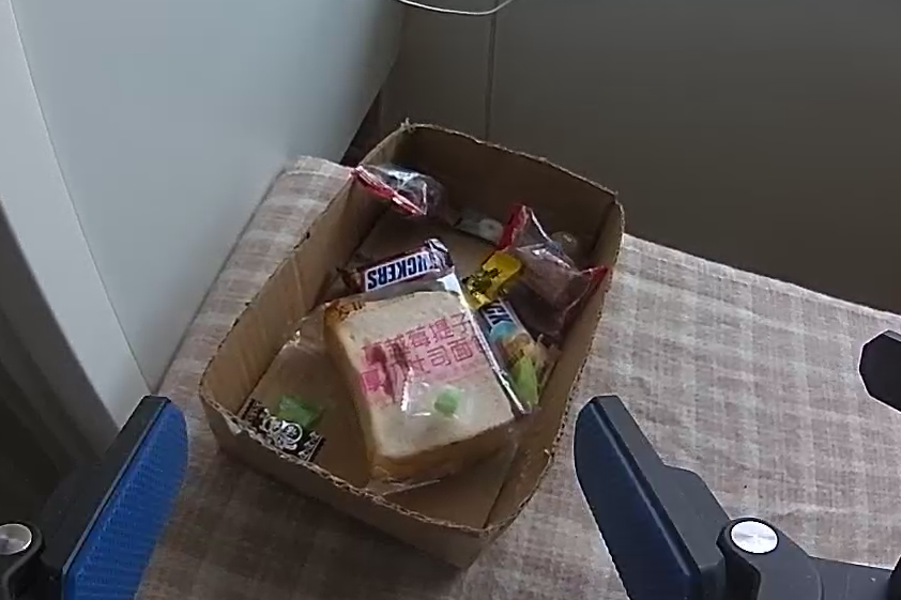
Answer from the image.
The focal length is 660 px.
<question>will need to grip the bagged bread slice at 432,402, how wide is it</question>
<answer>7.6 centimetres.</answer>
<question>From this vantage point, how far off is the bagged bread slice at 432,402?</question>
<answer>33.2 centimetres.</answer>
